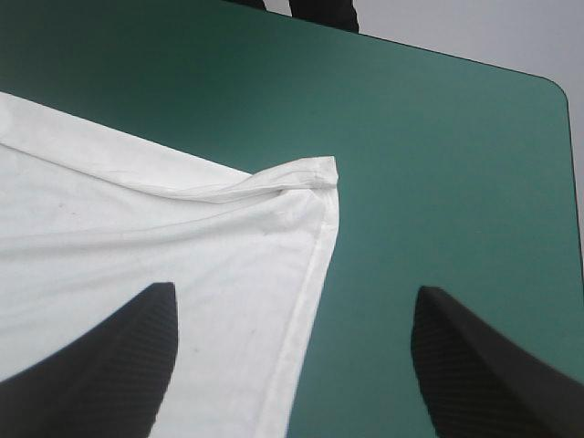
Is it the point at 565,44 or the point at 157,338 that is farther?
the point at 565,44

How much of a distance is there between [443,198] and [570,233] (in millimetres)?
137

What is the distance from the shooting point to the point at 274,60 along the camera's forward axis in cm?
54.2

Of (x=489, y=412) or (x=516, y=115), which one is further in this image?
(x=516, y=115)

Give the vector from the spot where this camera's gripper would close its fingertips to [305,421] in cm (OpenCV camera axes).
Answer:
(1.1, 15.3, 25.4)

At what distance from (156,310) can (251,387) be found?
0.310 m

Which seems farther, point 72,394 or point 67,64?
point 67,64

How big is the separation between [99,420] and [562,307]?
0.476 m

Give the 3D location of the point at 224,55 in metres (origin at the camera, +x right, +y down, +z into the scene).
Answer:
(-0.079, -0.170, 0.538)

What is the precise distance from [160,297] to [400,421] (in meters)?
0.346

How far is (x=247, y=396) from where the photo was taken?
379 millimetres

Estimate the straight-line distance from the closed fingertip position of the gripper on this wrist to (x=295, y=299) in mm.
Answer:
304

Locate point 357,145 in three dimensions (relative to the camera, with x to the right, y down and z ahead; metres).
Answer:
(0.074, -0.058, 0.502)

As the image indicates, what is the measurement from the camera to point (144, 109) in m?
0.492

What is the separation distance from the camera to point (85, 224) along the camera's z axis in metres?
0.428

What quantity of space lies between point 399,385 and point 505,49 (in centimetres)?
157.4

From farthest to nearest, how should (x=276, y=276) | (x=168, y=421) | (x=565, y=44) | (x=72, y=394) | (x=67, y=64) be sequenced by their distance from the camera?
(x=565, y=44), (x=67, y=64), (x=276, y=276), (x=168, y=421), (x=72, y=394)

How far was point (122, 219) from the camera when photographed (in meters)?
0.435

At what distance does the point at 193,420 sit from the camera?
1.202ft

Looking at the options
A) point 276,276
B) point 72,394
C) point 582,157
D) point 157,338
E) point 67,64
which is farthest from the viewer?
point 582,157

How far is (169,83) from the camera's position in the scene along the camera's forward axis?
51.1 centimetres

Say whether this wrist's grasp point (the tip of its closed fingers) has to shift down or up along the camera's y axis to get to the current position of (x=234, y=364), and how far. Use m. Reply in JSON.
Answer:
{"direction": "down", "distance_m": 0.111}

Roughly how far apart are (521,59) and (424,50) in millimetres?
1277

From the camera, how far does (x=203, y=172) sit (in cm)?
46.7

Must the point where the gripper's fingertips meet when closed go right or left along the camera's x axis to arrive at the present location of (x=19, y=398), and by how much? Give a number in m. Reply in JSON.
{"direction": "left", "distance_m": 0.042}

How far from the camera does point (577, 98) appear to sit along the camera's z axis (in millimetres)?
1579

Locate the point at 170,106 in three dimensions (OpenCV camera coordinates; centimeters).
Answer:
(-13.3, -10.1, 49.8)
